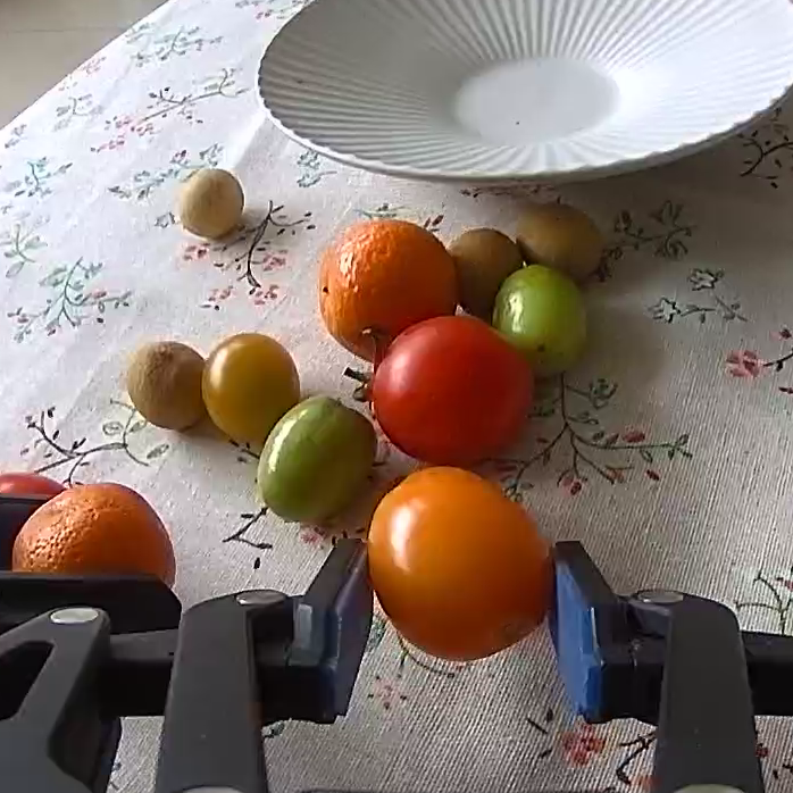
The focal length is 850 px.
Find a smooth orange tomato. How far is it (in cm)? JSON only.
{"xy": [461, 565], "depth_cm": 13.4}
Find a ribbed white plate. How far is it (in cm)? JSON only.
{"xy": [575, 51], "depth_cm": 34.4}
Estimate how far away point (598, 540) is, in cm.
20.2
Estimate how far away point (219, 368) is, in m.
0.230
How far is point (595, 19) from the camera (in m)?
0.346
